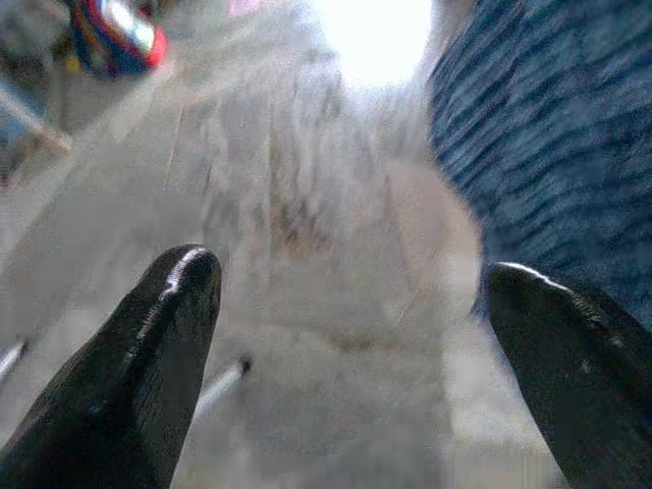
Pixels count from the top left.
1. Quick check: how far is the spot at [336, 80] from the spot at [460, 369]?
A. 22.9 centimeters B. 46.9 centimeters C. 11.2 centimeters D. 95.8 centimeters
D
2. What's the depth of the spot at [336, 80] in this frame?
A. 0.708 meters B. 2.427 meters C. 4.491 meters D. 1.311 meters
D
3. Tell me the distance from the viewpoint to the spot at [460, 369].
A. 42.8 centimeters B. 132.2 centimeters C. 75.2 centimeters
C
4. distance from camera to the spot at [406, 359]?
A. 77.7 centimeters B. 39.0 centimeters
A
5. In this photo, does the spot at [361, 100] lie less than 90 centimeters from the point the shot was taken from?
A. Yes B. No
B
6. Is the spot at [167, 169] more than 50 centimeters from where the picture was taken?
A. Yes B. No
A
